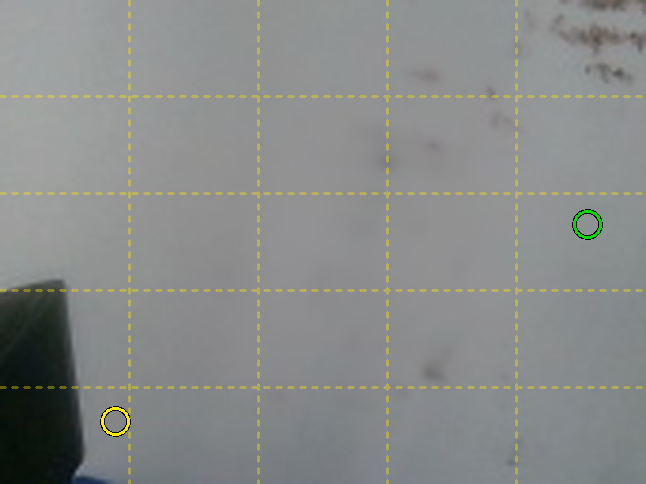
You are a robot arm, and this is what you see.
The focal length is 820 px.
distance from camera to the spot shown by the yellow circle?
0.317 m.
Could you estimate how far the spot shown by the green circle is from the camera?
0.273 m.
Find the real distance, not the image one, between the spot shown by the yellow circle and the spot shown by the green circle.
0.190 m.
